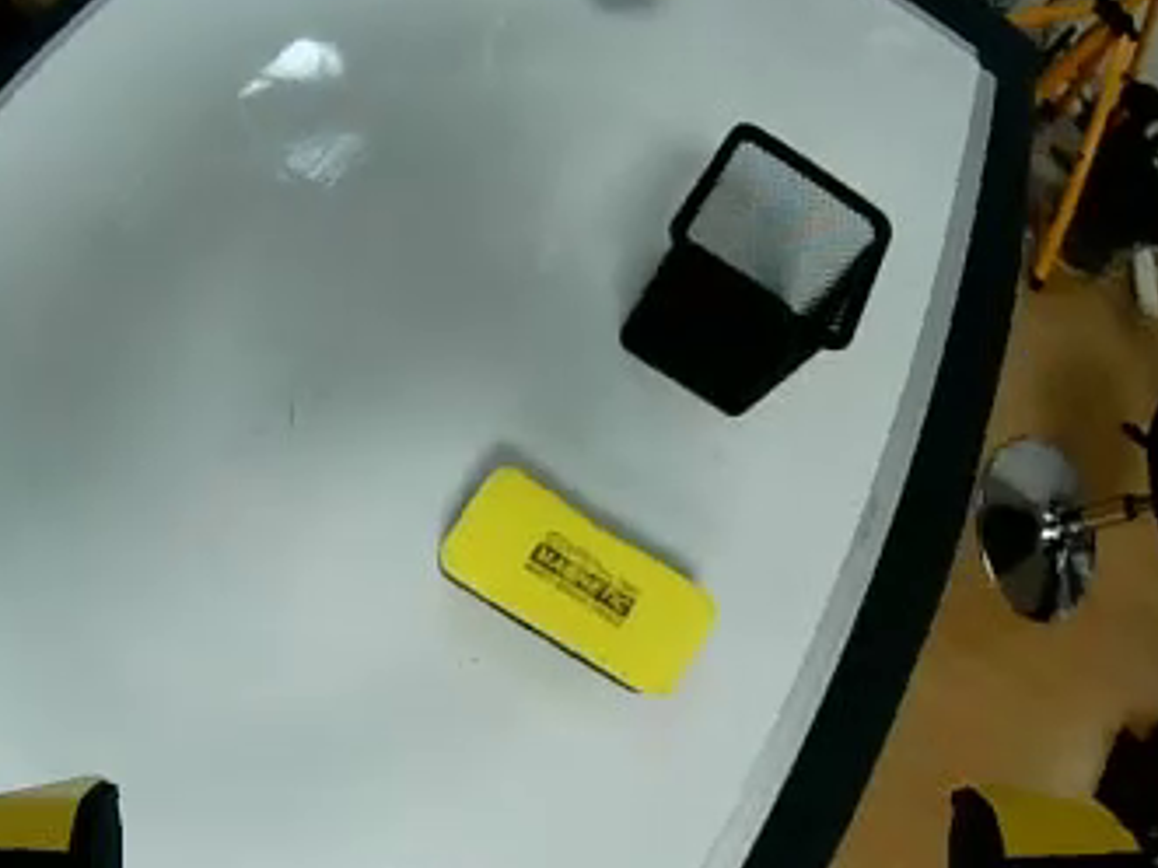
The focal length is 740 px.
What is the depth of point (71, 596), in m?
0.284
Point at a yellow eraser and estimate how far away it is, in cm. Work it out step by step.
Position in the image: (523, 547)
Edges: (465, 512), (693, 656)
Size in the image = sqrt((693 - 465)^2 + (656 - 512)^2) = 270 px
True size ≈ 10.8 cm
Depth = focal length * true size / size in the image = 740 * 10.8 / 270 = 29.6 cm
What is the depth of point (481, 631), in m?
0.308
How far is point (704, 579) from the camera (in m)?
0.326
